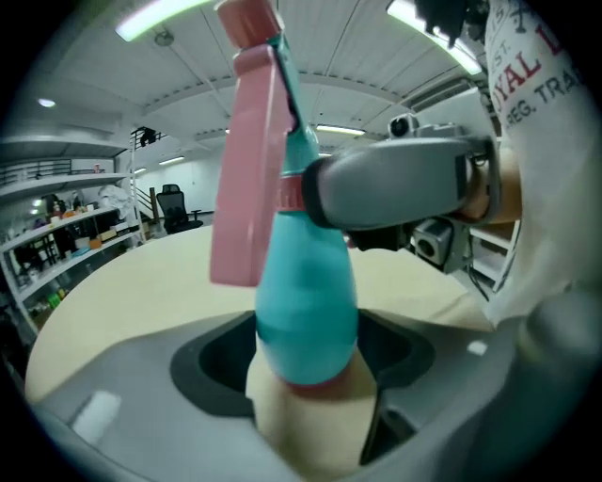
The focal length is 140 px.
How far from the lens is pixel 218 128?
3.038 metres

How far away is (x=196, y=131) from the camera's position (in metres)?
2.847

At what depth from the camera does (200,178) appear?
14.895 feet

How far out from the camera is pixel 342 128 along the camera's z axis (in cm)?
284.7

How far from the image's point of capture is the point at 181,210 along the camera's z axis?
201.5cm

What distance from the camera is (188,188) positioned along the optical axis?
4.564 m

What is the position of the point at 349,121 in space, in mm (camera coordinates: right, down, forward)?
(1231, -3225, 3067)

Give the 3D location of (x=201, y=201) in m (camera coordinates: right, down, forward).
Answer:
(-4.117, -1.580, 4.892)

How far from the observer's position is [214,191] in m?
4.859

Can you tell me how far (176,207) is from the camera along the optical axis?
192.4 centimetres

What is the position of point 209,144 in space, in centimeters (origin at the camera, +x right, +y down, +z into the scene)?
(-331.9, -339.5, 385.9)

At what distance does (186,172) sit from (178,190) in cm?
385.6

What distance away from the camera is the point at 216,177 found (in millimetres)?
4668
